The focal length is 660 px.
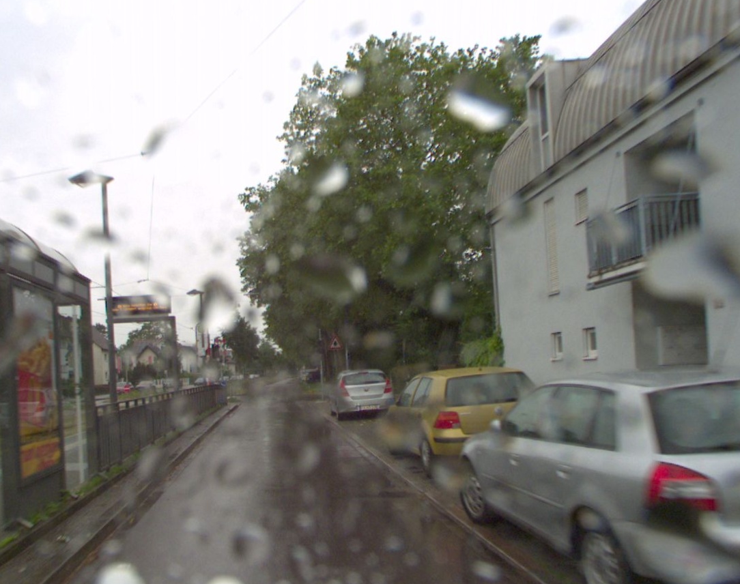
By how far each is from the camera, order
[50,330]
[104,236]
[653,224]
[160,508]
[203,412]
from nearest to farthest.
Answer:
1. [50,330]
2. [160,508]
3. [104,236]
4. [653,224]
5. [203,412]

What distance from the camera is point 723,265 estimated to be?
1117 cm

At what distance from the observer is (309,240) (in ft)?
89.2

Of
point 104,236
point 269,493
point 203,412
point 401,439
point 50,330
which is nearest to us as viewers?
point 50,330

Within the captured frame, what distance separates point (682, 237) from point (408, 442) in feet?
17.8

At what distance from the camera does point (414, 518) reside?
333 inches

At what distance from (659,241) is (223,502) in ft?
26.6

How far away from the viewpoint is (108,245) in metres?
10.1

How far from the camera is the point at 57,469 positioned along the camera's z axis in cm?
618

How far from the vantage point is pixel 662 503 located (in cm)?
355

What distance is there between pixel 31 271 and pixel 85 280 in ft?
6.36

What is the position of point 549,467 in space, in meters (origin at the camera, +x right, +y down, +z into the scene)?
(1.17, 1.19, 4.67)

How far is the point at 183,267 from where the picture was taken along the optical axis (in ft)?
157

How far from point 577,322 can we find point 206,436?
897 centimetres

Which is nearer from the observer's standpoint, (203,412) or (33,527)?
(33,527)

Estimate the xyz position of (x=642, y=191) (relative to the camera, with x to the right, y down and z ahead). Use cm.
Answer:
(490, -177, 1385)

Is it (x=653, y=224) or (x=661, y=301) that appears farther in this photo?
(x=661, y=301)

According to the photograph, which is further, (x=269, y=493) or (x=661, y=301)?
(x=661, y=301)

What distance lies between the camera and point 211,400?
23559mm

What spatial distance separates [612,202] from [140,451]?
10.3 meters

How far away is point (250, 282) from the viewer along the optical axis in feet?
183

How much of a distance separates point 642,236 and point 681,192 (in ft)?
2.86

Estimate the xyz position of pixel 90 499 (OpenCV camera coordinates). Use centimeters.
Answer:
(-322, 234, 697)
